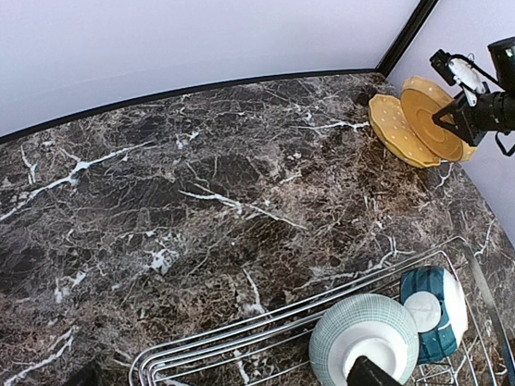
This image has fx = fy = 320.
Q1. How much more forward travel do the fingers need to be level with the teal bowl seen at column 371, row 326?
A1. about 0.12 m

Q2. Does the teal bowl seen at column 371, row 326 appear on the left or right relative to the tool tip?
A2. right

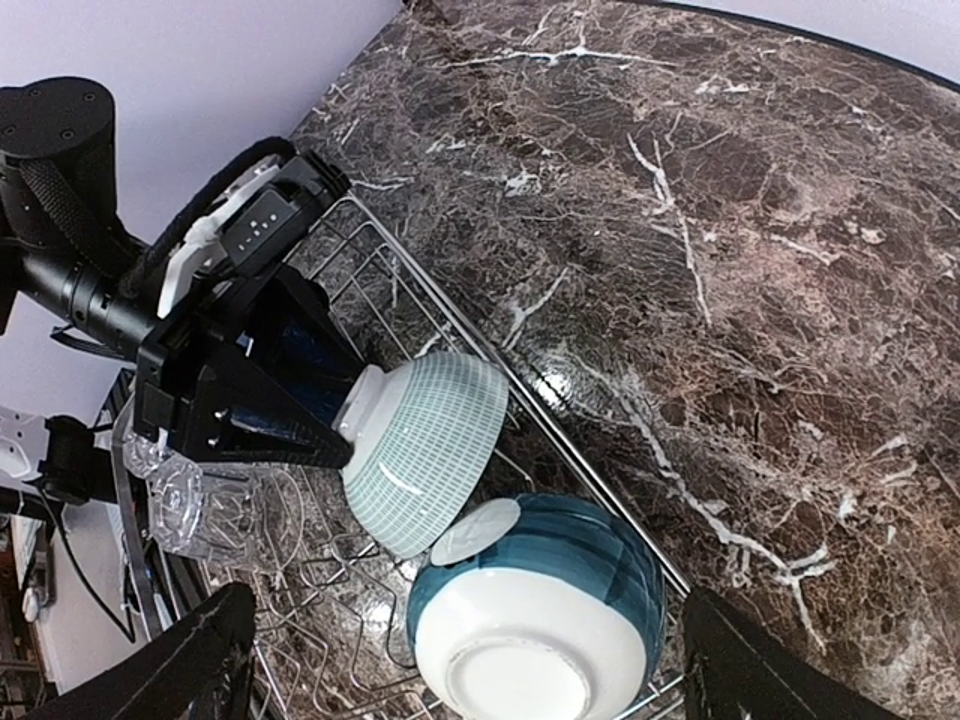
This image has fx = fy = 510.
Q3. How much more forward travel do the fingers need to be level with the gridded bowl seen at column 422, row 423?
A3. about 0.13 m

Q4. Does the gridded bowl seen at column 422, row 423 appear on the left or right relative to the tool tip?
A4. left

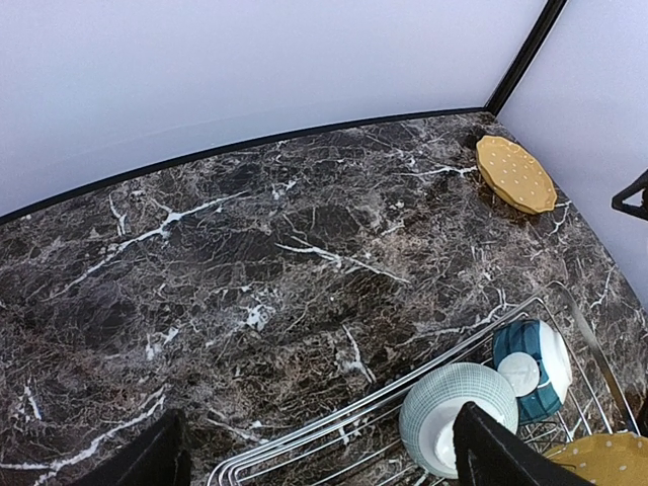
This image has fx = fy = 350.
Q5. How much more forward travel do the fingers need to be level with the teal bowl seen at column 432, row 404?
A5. about 0.11 m

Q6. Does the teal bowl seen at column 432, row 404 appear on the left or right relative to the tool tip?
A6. right

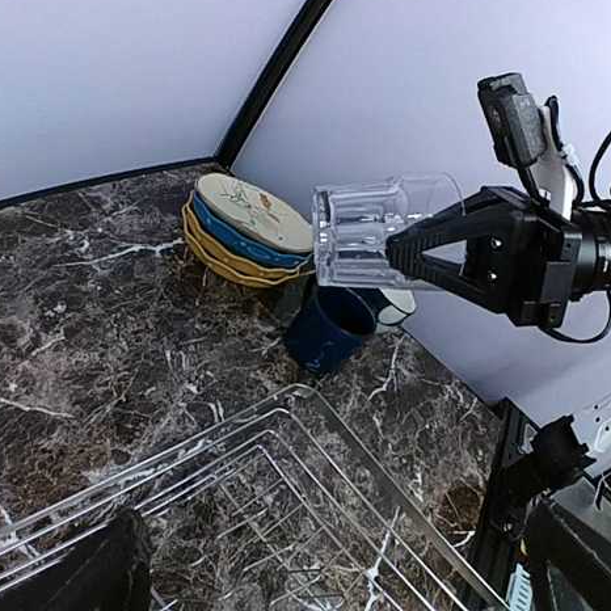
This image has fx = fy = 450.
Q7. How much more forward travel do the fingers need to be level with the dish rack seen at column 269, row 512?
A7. about 0.21 m

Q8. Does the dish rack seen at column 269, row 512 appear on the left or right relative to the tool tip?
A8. left

